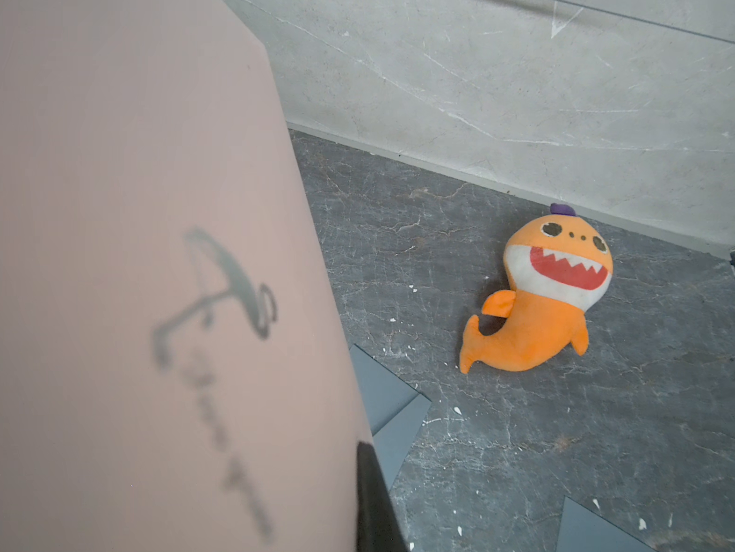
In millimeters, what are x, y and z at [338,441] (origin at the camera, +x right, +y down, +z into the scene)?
(-8, 39, 80)

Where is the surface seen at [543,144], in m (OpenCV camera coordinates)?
(0.266, -0.186, 0.486)

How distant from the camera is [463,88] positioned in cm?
45.0

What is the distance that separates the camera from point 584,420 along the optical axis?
37.5cm

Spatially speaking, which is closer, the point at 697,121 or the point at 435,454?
the point at 435,454

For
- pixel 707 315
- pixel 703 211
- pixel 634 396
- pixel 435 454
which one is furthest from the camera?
pixel 703 211

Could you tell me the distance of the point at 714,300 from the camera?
477 millimetres

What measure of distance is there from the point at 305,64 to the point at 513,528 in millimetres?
613

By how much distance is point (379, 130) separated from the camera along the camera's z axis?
538 mm

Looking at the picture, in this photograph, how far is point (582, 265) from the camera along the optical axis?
364mm

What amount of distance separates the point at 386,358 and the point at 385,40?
39.4cm

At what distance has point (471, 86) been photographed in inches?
17.52

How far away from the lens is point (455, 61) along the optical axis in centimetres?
42.5

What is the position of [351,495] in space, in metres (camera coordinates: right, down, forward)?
(-0.004, 0.050, 0.076)

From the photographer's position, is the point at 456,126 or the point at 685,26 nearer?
the point at 685,26

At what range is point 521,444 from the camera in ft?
1.166

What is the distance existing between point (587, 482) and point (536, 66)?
46.3 centimetres

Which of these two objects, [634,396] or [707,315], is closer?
[634,396]

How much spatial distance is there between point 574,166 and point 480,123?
163 millimetres

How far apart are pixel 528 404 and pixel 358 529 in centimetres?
36.9

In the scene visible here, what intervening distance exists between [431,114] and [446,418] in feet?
1.333

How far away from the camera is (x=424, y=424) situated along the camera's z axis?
352 millimetres

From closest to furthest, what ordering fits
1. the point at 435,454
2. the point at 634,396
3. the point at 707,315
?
the point at 435,454 < the point at 634,396 < the point at 707,315
